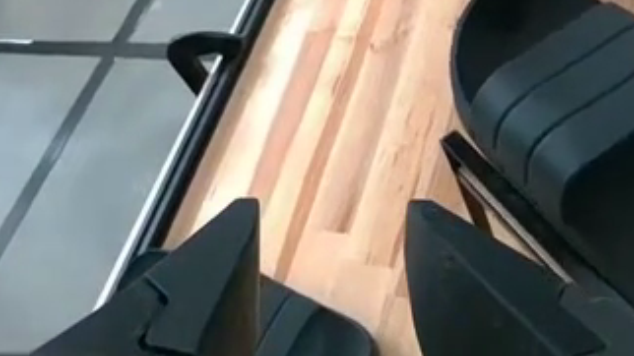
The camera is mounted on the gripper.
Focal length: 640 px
Prompt: camera distance: the spot at pixel <52, 42> less than the spot at pixel <550, 170>? Write 1 for yes and 0 for no.
Response: 0

Prompt: How far does the spot at pixel <440, 176> sit from the spot at pixel <10, 75>?
Response: 7.9 feet

Prompt: How far away from the viewer does the spot at pixel <440, 176> sit?
Response: 1.8 feet

Prompt: I'm trying to figure out if the spot at pixel <138, 46> or the spot at pixel <111, 231> is closer to the camera. Which?
Response: The spot at pixel <111, 231>

Prompt: is the camera less than 5.1 feet away from the spot at pixel <166, 99>
Write 1 for yes and 0 for no.
Response: 0

Prompt: Depth of the spot at pixel <10, 75> from the viewer?
Response: 8.2 feet

